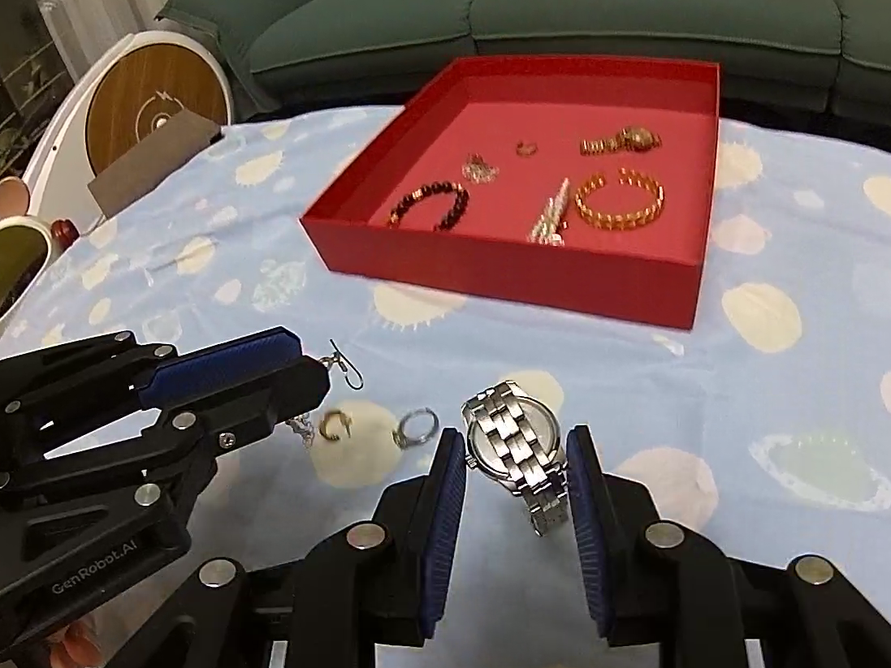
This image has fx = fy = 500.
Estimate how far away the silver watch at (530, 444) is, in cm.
12.5
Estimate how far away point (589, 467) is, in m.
0.100
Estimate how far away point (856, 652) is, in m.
0.045
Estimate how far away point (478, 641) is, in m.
0.168
